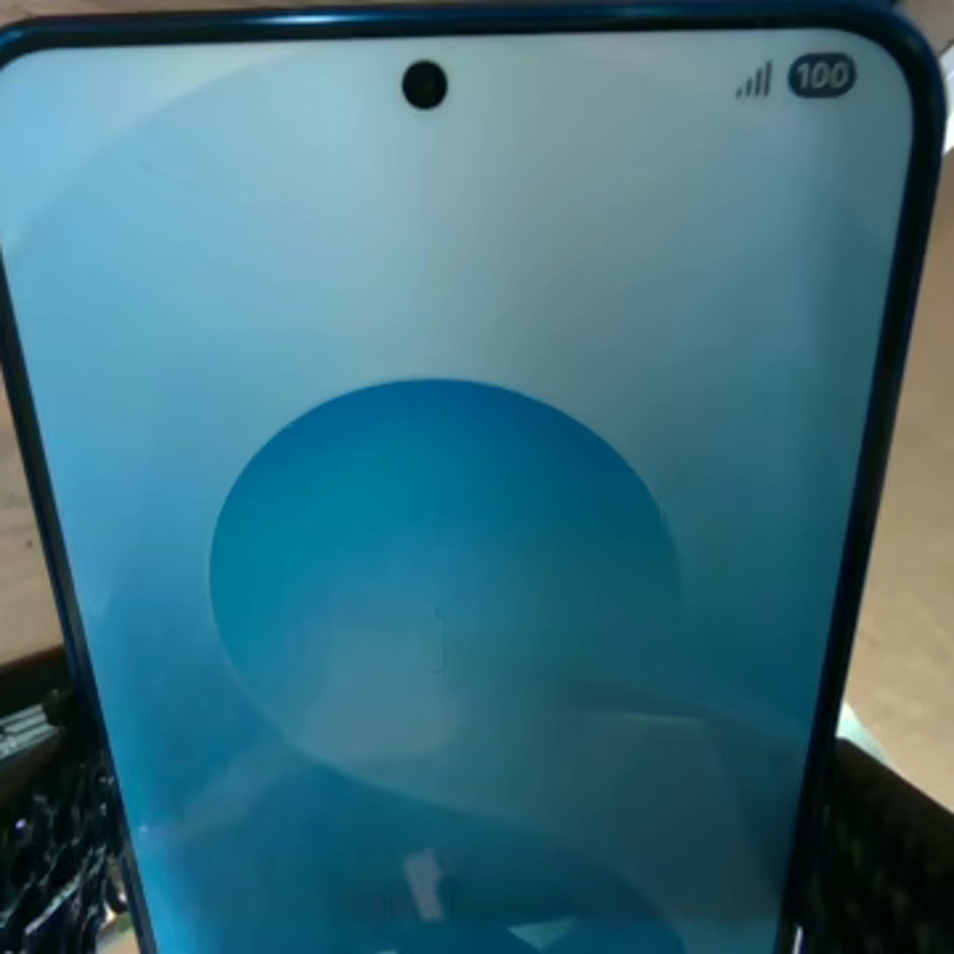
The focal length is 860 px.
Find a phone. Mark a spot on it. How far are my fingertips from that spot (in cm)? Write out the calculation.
Where the fingertips would meet: pixel (453, 784), depth ≈ 9.5 cm
Phone: pixel (451, 268), depth ≈ 6.7 cm
Ahead = object depth − fingertip depth = 6.7 − 9.5 = -2.8 cm
Right of the fingertips ≈ 0.0 cm
Down from the fingertips ≈ -5.0 cm
Total distance = √(ahead² + right² + down²) = √((-2.8)² + 0.0² + (-5.0)²) = 5.7 cm
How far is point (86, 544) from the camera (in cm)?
7.7
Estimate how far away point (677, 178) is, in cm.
6.4
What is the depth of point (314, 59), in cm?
6.2
